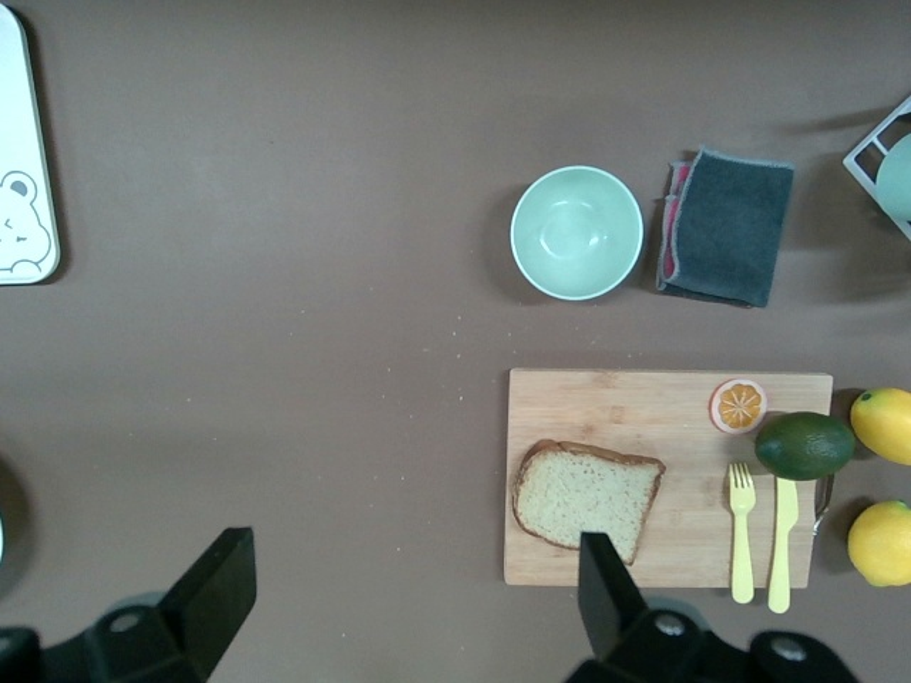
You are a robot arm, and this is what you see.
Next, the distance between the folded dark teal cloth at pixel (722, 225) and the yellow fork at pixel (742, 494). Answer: approx. 274 millimeters
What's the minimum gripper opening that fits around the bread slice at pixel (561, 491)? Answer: approx. 141 millimeters
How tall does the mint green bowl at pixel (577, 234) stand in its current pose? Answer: approx. 49 millimeters
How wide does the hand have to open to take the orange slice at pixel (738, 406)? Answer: approx. 56 millimeters
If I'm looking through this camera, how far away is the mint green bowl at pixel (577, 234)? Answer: approx. 535 millimeters
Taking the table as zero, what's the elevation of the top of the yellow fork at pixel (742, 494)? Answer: approx. 27 millimeters
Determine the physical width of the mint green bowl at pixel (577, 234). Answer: approx. 118 millimeters
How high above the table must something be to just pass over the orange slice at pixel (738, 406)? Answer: approx. 20 millimeters
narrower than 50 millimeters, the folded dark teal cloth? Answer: no
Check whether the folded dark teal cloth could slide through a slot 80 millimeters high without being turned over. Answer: yes
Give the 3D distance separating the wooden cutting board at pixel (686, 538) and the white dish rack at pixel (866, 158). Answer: approx. 419 millimeters
